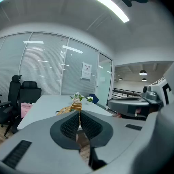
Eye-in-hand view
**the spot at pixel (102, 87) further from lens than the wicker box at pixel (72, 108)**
yep

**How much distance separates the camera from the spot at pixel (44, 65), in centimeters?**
about 87.6 cm

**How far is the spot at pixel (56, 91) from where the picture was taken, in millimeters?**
about 1098 mm

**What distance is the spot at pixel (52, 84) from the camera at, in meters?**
about 1.033 m

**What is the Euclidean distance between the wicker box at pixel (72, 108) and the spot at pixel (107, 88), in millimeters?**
about 2112 mm

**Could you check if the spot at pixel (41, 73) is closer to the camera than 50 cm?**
nope

